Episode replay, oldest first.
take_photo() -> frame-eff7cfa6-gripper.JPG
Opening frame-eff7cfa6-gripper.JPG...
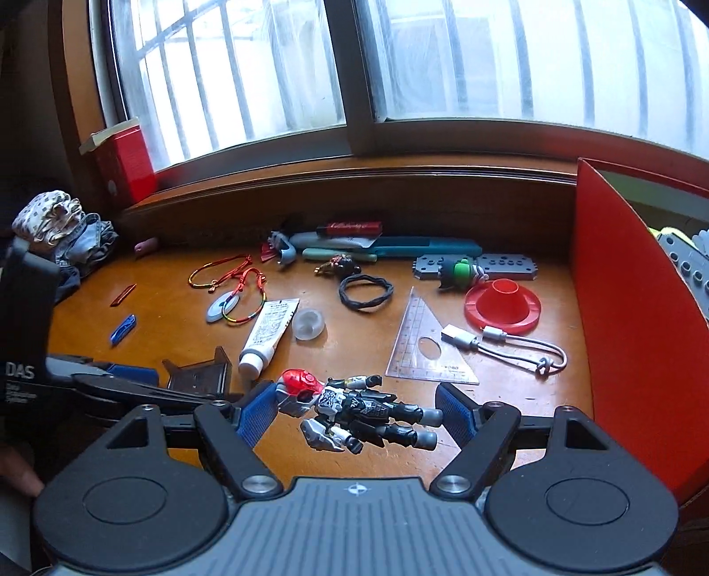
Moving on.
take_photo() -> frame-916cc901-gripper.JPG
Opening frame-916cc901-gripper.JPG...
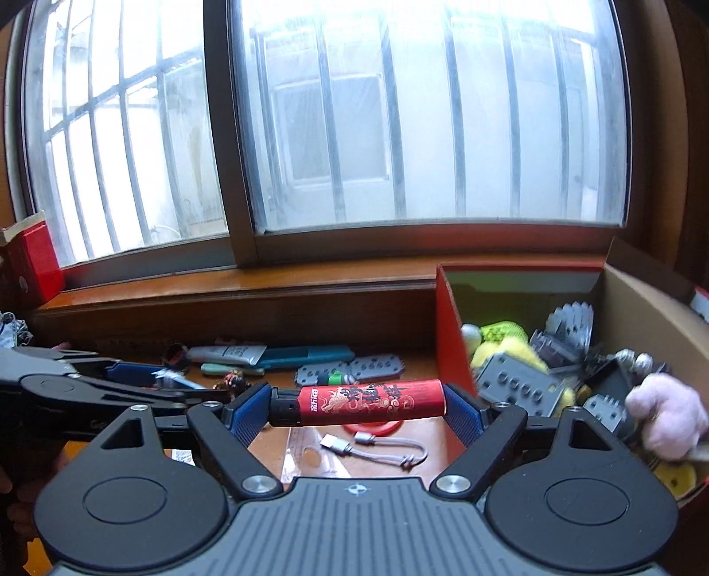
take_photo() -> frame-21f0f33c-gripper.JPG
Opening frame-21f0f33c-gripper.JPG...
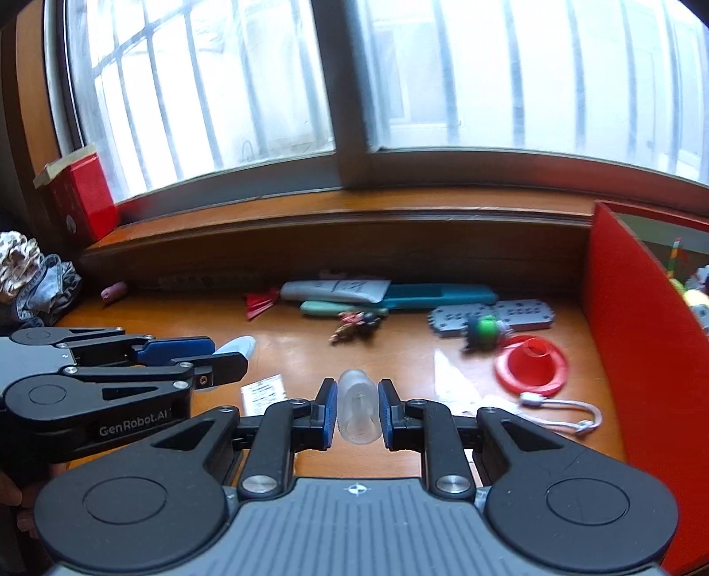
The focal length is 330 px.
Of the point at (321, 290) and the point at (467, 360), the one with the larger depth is the point at (321, 290).
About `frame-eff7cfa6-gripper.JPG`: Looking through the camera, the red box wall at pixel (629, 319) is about 6 inches away.
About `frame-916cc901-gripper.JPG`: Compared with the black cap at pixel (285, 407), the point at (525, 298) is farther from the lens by 10 inches.
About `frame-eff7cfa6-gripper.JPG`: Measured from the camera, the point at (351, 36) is 14 inches away.
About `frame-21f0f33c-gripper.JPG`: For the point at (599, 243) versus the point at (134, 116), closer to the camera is the point at (599, 243).
